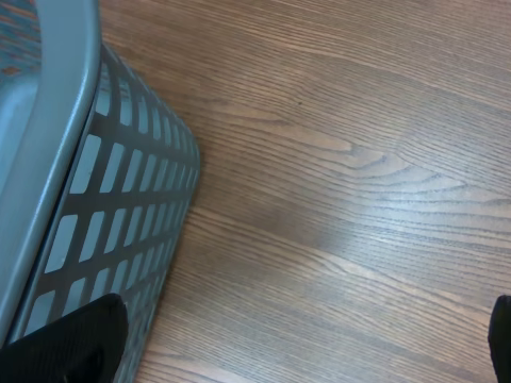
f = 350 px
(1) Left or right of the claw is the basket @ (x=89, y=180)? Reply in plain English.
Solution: To reach the basket @ (x=89, y=180), the hand has to go left.
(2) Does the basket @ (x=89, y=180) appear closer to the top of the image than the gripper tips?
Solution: Yes.
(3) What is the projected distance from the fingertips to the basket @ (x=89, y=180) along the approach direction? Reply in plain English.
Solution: The forward distance from the fingertips along the gripper's axis to the basket @ (x=89, y=180) is 0.079 metres.
